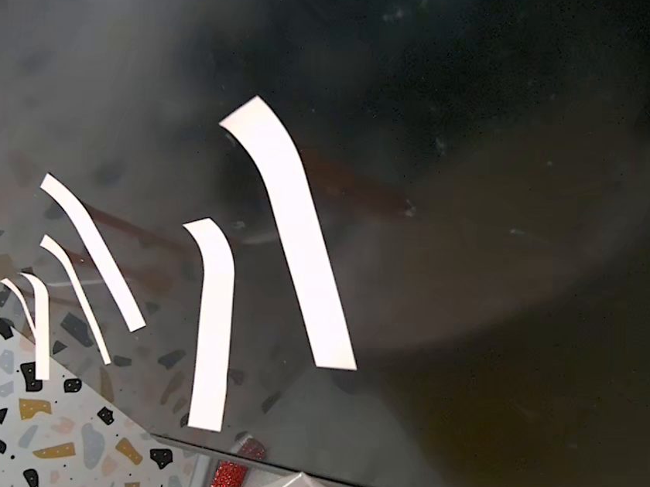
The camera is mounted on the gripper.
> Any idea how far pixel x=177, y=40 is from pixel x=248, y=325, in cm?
~13.2 cm
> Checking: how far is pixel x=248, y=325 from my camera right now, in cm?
~24.0 cm
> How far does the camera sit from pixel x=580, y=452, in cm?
~17.8 cm
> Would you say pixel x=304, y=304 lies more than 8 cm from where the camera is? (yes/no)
yes
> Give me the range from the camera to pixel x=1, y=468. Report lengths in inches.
~29.5 in
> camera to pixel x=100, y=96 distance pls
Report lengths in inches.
~6.9 in
